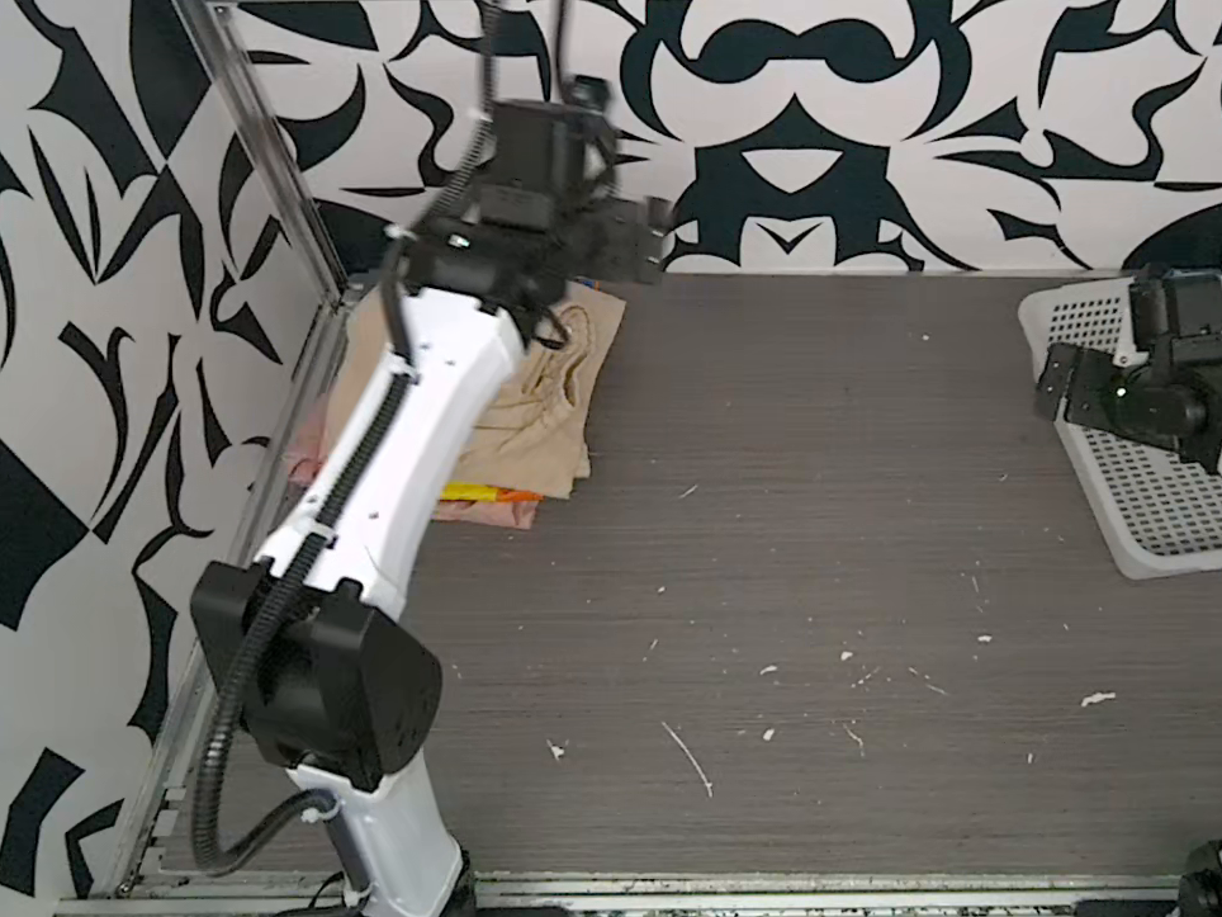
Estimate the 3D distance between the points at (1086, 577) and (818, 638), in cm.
28.1
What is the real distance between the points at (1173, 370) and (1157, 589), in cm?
37.4
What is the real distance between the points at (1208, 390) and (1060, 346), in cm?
20.5
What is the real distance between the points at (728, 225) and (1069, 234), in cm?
44.4
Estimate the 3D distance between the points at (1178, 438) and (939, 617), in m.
0.37
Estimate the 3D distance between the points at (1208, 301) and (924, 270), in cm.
61.7
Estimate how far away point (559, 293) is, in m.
0.62
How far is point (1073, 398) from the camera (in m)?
0.81
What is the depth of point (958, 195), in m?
1.21
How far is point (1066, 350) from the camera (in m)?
0.82
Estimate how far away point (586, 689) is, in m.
0.90
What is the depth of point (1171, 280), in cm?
68.4
